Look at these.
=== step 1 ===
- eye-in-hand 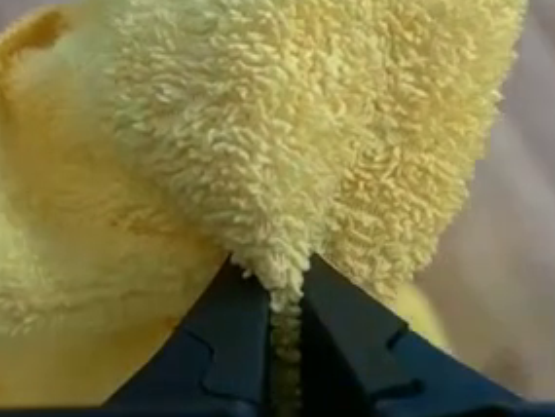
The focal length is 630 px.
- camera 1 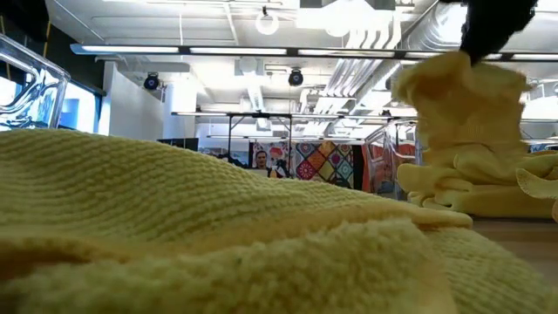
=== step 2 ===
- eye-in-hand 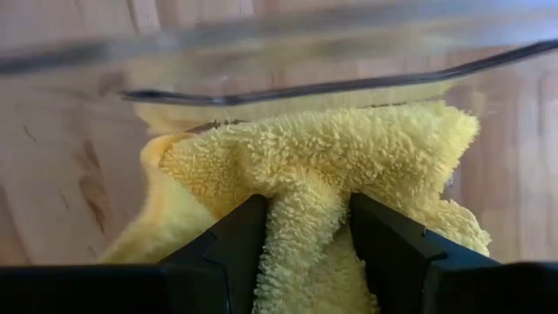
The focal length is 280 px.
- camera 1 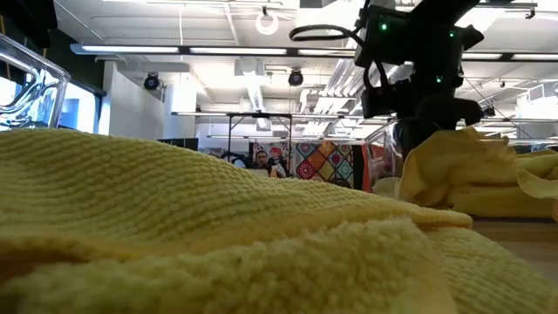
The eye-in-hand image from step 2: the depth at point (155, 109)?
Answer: Approx. 137 mm.
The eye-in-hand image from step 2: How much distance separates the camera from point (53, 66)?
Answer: Approx. 133 mm.
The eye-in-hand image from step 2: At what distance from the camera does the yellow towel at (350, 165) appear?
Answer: Approx. 105 mm.
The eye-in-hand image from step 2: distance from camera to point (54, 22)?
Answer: Approx. 131 mm.
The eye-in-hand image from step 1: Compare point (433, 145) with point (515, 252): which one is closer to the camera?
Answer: Point (433, 145).
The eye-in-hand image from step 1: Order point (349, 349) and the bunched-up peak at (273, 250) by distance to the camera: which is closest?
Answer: Point (349, 349).
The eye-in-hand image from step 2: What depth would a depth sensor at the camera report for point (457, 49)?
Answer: Approx. 137 mm.
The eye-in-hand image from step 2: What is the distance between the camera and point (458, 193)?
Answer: Approx. 147 mm.
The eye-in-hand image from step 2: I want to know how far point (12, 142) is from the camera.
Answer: Approx. 137 mm.
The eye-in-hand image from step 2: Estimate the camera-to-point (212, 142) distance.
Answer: Approx. 111 mm.
